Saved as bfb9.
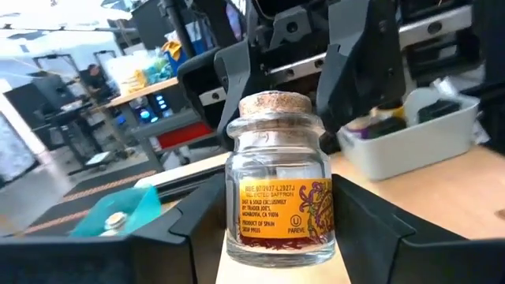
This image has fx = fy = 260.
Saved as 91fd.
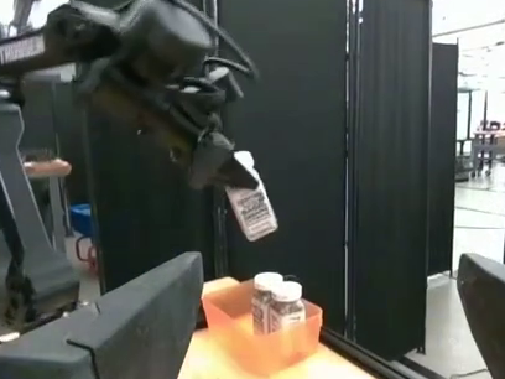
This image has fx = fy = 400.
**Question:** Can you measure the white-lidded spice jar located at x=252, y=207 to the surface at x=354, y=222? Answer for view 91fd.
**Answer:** about 1.23 meters

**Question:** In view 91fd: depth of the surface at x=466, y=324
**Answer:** about 2.24 meters

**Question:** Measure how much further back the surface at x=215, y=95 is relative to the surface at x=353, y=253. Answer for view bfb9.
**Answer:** about 0.12 meters

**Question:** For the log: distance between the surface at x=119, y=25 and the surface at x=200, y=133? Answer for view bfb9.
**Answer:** about 3.95 meters

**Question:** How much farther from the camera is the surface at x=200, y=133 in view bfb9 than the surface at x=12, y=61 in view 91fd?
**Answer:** 1.78 meters

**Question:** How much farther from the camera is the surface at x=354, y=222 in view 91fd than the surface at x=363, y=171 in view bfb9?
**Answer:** 1.21 meters

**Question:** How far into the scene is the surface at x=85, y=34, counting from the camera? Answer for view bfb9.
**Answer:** about 4.63 meters

